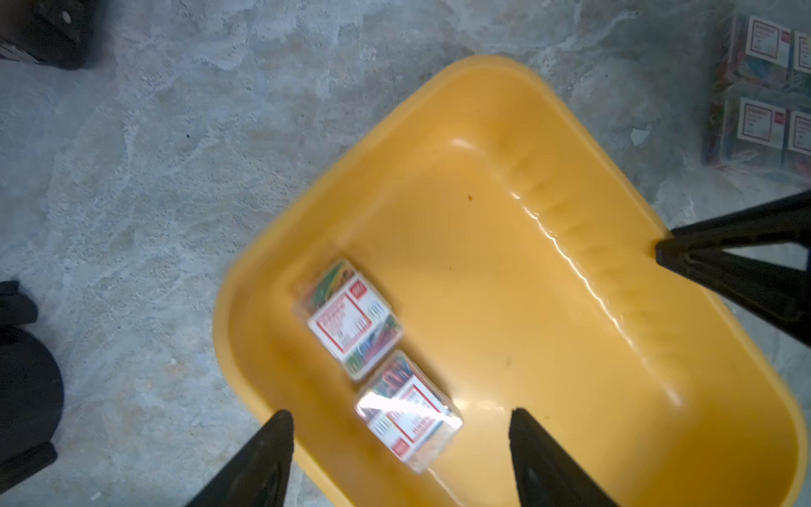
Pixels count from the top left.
the shallow yellow-orange plastic tray located at (x=477, y=205) ahead of fingertips along the tool axis: 7 inches.
left or right from the jaws to the shallow yellow-orange plastic tray located at (x=477, y=205): Right.
